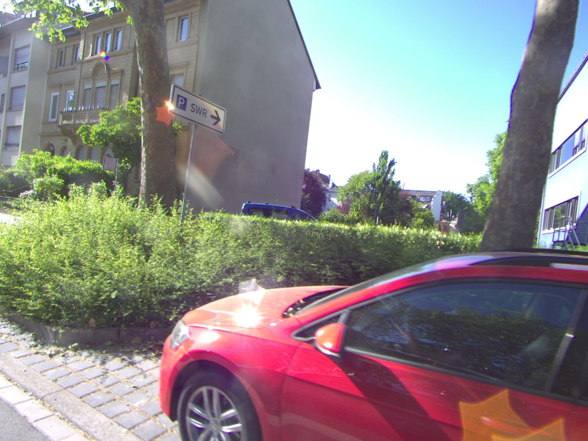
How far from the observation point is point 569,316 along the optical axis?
1.89m

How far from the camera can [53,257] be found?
4.80m

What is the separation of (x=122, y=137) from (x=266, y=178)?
9.39 meters

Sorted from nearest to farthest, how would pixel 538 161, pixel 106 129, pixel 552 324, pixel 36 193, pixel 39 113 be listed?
1. pixel 552 324
2. pixel 538 161
3. pixel 106 129
4. pixel 36 193
5. pixel 39 113

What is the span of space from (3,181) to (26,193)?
5.24 ft

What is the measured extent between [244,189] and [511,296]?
21.2m

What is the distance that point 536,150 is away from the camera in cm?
407

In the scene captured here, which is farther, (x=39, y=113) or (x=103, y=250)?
(x=39, y=113)

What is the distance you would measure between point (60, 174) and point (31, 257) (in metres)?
16.6

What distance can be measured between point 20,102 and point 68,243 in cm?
2774

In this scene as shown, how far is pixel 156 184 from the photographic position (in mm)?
6854

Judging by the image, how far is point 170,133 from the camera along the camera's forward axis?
695 cm

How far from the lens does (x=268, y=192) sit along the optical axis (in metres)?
24.7

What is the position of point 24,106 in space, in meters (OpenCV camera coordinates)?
(-18.92, -7.71, 24.92)

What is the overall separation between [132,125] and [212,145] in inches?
160

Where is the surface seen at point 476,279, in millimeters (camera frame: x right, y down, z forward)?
(817, 254, 1657)

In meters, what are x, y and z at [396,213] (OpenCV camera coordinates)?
(11.05, -0.74, 39.77)

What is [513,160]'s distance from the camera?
4176 mm

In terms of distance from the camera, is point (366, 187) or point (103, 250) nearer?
point (103, 250)

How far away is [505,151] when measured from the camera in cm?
434

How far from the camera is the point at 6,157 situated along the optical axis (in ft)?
85.5

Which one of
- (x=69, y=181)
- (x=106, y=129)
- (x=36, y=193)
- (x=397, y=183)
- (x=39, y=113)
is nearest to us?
(x=106, y=129)

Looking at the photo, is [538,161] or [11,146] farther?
[11,146]
